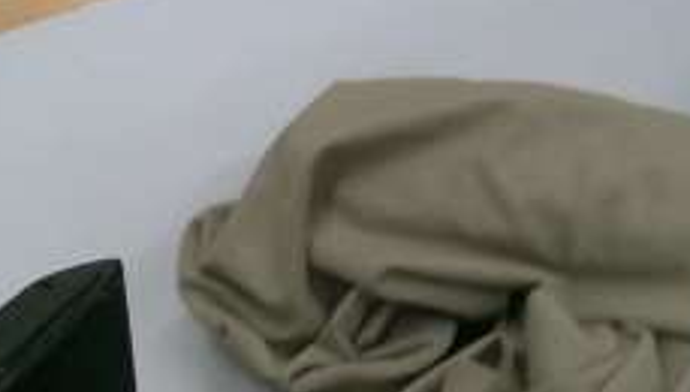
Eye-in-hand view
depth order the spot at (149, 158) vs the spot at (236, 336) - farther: the spot at (149, 158)
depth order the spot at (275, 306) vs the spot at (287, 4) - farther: the spot at (287, 4)
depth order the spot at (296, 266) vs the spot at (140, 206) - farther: the spot at (140, 206)
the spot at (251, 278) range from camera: 225 mm
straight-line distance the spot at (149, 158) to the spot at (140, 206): 30 mm
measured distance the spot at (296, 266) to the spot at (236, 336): 32 mm
